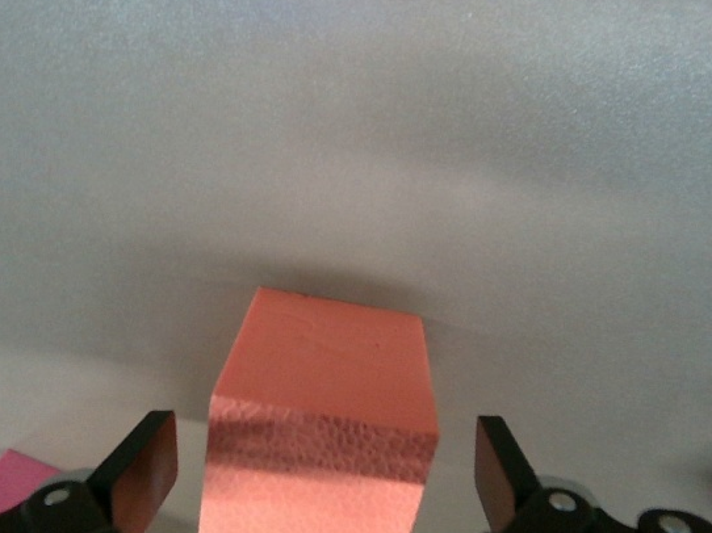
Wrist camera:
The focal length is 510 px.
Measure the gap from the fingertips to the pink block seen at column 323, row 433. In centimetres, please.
4

